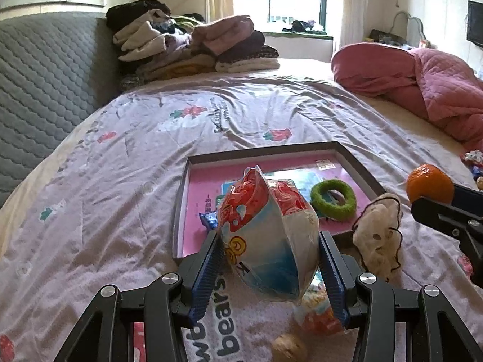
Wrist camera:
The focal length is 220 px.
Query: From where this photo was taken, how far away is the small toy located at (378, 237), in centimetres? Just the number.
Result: 20.2
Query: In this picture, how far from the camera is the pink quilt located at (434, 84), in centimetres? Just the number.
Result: 61.2
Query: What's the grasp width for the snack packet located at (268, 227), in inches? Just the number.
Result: 2.1
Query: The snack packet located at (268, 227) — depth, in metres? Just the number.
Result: 0.092
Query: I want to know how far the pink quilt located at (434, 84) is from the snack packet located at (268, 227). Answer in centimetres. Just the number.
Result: 88.2
